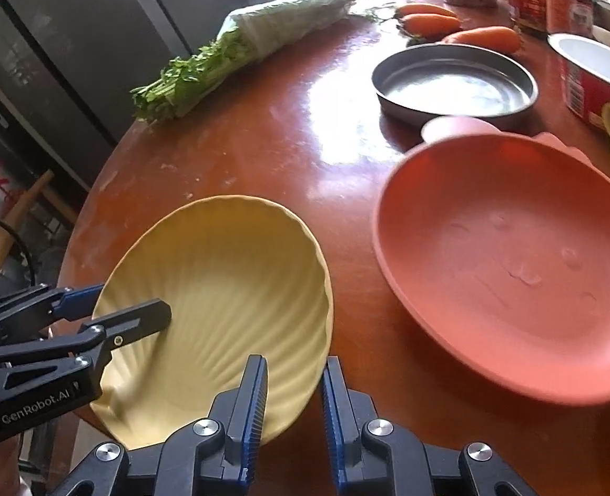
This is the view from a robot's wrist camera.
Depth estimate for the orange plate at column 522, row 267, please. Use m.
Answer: From where the picture was taken, the orange plate at column 522, row 267 is about 0.131 meters away.
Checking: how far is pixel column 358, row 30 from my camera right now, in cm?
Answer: The range from the camera to pixel column 358, row 30 is 38.0 centimeters.
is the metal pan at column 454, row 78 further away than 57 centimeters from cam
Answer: No
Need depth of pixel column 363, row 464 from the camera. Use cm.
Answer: The camera is separated from pixel column 363, row 464 by 6.7 centimeters.
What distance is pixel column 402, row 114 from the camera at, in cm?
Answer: In camera coordinates, pixel column 402, row 114 has a depth of 20.7 centimeters.
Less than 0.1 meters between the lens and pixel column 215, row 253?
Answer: No
